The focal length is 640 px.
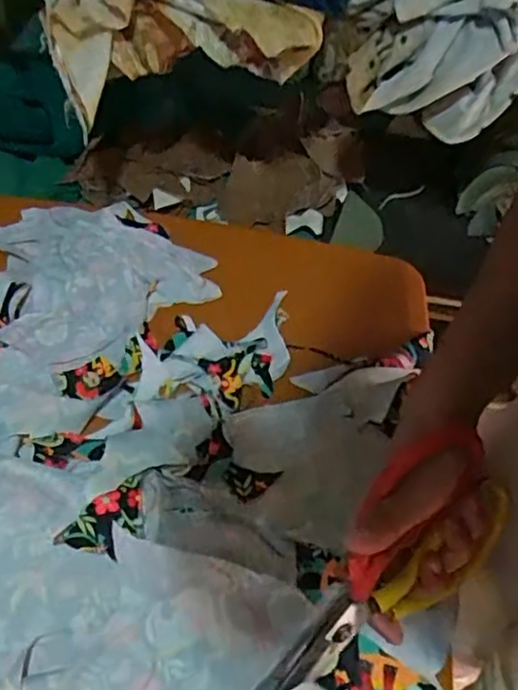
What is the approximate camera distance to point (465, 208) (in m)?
0.749

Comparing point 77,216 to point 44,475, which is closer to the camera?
point 44,475

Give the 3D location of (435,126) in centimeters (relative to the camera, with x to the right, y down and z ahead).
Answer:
(15.0, -19.0, 57.8)

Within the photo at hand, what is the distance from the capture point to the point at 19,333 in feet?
1.650

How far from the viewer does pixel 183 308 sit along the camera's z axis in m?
0.553

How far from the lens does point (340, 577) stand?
43.1 cm

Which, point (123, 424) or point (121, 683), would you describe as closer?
point (121, 683)

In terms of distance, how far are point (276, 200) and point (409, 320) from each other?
0.246m

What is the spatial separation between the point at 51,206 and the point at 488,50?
0.399 m

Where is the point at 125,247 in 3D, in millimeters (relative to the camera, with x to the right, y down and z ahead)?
(-121, -89, 567)

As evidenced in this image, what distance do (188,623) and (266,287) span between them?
28.9 centimetres

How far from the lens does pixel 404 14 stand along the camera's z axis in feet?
1.665

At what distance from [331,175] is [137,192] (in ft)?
0.734

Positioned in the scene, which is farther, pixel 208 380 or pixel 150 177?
pixel 150 177

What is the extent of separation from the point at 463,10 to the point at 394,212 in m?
0.268

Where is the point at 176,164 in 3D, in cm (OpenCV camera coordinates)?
(-9.9, -21.5, 75.2)

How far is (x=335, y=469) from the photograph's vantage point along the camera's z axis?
472mm

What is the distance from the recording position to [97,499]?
0.405 meters

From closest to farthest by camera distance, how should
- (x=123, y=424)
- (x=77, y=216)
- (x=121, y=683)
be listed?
(x=121, y=683) < (x=123, y=424) < (x=77, y=216)

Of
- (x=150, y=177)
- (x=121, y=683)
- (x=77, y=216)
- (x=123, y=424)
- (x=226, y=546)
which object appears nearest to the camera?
(x=121, y=683)

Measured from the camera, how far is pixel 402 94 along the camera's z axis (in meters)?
0.552

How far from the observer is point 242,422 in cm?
48.1

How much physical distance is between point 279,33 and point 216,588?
40.8 centimetres
